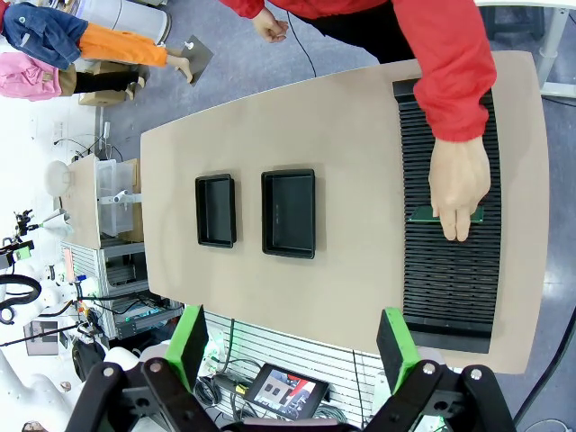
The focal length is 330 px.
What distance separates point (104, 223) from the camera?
2117mm

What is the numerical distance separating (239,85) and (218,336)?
1.519 metres

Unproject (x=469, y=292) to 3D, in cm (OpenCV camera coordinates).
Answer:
(32.4, 12.0, 50.0)

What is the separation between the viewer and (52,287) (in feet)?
5.433

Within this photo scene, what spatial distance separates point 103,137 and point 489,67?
3.778 meters

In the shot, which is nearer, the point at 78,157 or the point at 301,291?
the point at 301,291

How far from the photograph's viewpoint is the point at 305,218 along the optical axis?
710 millimetres

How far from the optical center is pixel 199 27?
6.821 ft

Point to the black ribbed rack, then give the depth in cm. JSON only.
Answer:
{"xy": [451, 296], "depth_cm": 51.8}

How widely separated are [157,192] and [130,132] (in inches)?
86.75

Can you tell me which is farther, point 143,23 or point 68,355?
point 68,355

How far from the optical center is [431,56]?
12.91 inches

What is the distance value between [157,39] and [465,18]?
8.971 feet

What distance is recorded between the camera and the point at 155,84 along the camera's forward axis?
8.117ft

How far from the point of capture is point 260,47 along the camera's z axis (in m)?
1.780

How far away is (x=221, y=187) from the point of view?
2.788ft

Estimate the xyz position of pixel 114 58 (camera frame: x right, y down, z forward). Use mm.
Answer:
(-1242, -1201, 1869)

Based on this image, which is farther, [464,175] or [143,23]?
[143,23]
